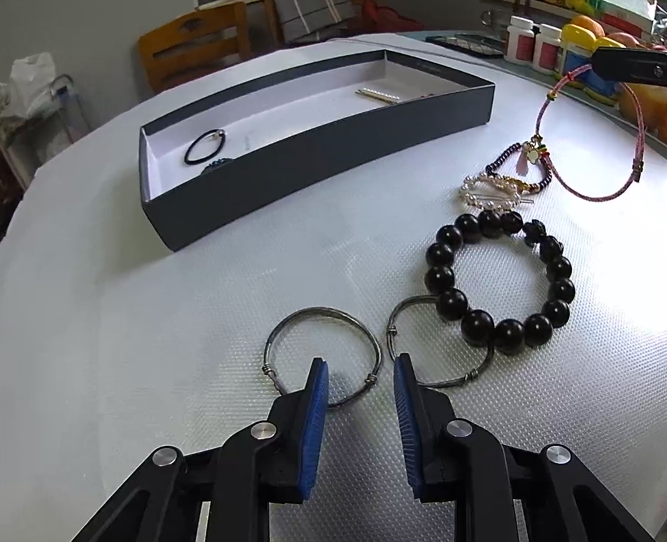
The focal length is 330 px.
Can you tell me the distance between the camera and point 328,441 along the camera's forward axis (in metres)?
0.115

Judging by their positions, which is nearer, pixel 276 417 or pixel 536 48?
pixel 276 417

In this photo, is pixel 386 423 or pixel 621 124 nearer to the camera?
pixel 386 423

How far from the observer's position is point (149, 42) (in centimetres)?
84.5

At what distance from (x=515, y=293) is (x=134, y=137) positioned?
471mm

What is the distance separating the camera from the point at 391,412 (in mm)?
119

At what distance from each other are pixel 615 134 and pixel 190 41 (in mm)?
1284

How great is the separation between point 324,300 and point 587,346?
0.432 ft

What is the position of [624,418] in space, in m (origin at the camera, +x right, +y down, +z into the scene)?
(0.129, 0.065, 0.093)

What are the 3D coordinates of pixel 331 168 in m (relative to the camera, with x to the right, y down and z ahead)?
(-0.002, -0.070, 0.219)

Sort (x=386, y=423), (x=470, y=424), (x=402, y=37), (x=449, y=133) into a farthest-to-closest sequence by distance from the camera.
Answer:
1. (x=402, y=37)
2. (x=449, y=133)
3. (x=386, y=423)
4. (x=470, y=424)

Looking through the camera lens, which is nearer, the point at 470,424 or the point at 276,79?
the point at 470,424

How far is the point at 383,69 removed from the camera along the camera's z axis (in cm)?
35.3

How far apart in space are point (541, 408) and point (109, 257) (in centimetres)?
27.9

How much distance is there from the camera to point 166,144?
0.942ft

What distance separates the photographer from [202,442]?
118 millimetres

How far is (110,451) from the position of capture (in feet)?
0.380

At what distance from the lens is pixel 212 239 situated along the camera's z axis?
198 mm

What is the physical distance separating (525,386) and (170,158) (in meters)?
0.333

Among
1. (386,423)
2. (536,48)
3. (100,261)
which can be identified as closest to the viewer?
(386,423)

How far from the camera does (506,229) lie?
16.6cm

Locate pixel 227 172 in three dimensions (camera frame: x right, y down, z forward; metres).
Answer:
(-0.062, -0.057, 0.180)

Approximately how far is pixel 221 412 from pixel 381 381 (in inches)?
2.73
